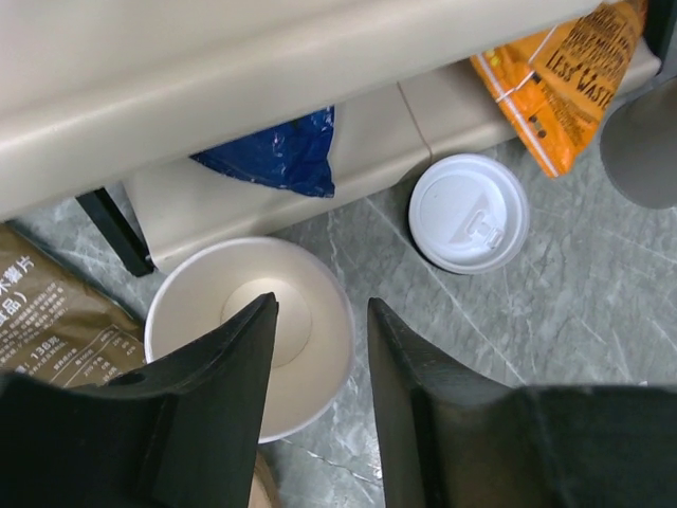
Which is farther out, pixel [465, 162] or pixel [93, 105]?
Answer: That's pixel [465, 162].
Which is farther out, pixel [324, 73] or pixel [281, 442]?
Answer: That's pixel [281, 442].
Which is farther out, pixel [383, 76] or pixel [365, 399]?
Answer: That's pixel [365, 399].
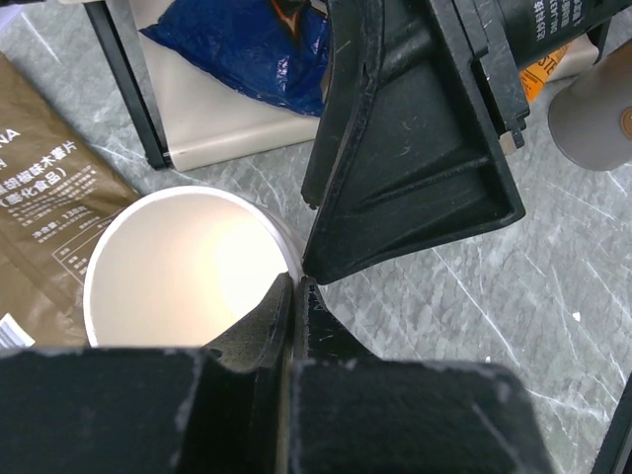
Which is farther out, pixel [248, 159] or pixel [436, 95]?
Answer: That's pixel [248, 159].
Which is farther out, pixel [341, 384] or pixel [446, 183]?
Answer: That's pixel [446, 183].
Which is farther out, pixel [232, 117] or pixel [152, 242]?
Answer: That's pixel [232, 117].
